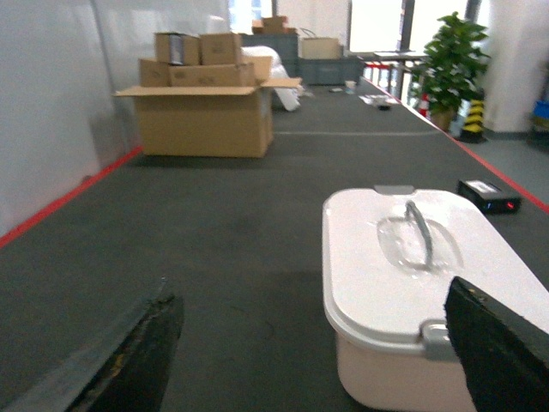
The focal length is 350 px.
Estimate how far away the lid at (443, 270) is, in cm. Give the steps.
Real size ≈ 23.4 cm
Edges: (323, 270), (529, 270)
Size in pixels = 529 − 323 = 206 px
Depth = focal length × real size ÷ size in pixels = 350 × 23.4 ÷ 206 = 39.8 cm
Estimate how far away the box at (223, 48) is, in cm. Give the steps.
Real size ≈ 13.7 cm
Edges: (201, 49), (240, 48)
Size in pixels = √((240 − 201)² + (49 − 48)²) = 39 px
Depth = focal length × real size ÷ size in pixels = 350 × 13.7 ÷ 39 = 122.9 cm
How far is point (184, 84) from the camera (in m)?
1.19
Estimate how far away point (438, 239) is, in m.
0.45
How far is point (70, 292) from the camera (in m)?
0.62
